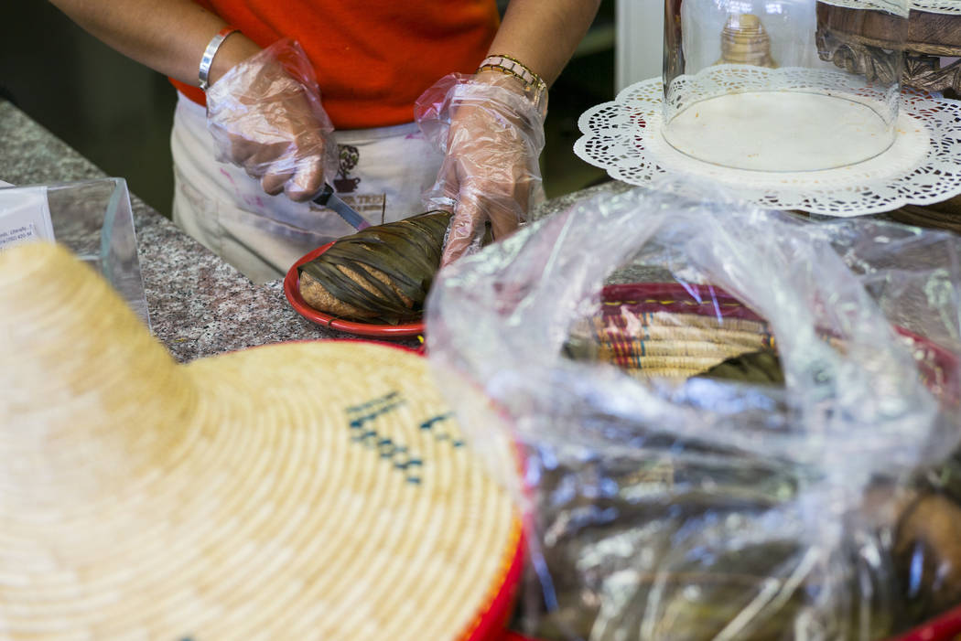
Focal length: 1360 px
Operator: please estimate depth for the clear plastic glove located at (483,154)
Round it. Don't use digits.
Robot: One hundred twenty-nine centimetres.
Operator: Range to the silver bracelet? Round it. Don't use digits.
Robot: One hundred thirty-eight centimetres.
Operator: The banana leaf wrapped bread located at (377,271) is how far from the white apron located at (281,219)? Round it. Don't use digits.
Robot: Thirty-two centimetres.
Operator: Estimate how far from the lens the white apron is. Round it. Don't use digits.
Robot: One hundred forty-eight centimetres.
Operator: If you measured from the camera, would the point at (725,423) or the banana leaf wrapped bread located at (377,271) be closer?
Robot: The point at (725,423).
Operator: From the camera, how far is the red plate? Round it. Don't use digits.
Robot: One hundred sixteen centimetres.
